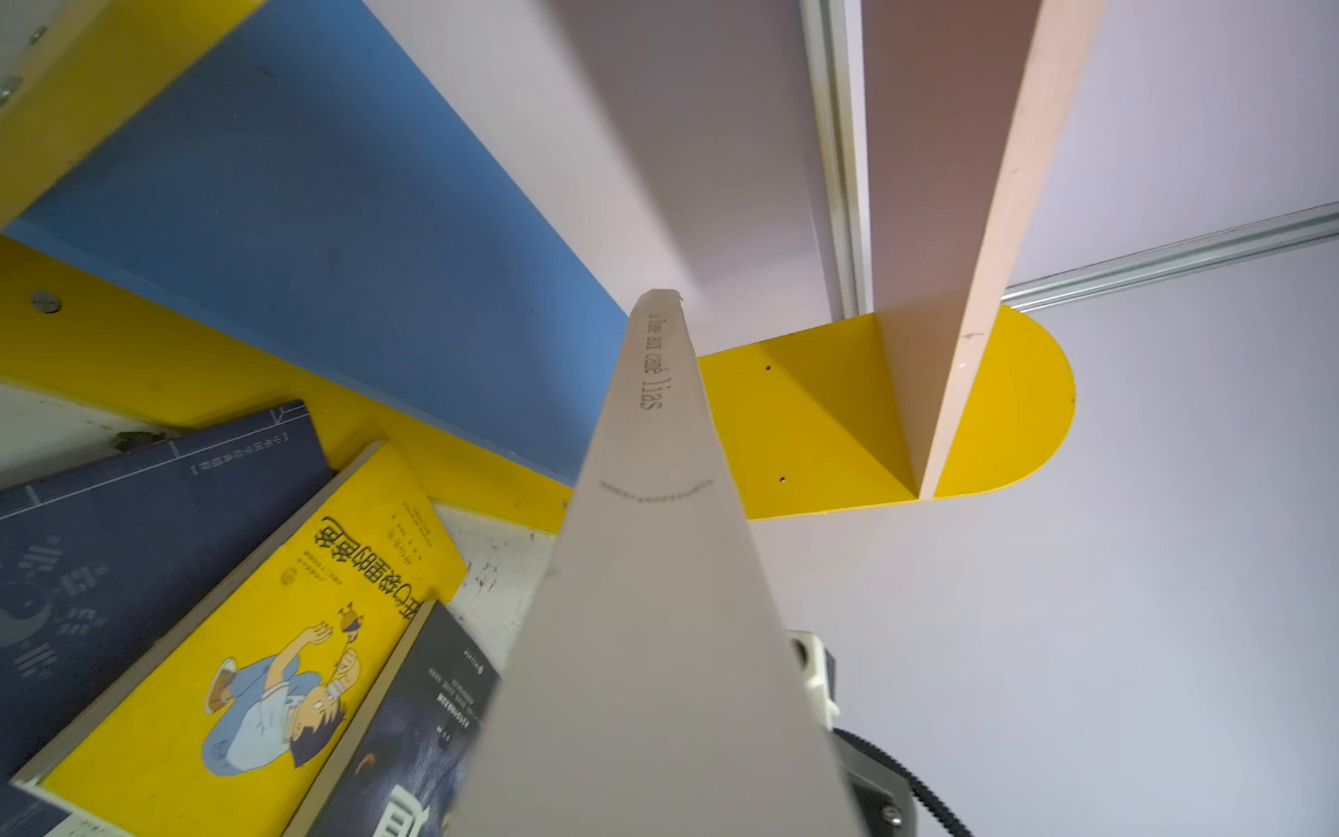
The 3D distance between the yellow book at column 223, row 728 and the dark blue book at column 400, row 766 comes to 12.3 centimeters.
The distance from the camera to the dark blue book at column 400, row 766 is 32.8 centimeters.
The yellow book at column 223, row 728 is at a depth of 24.3 centimeters.
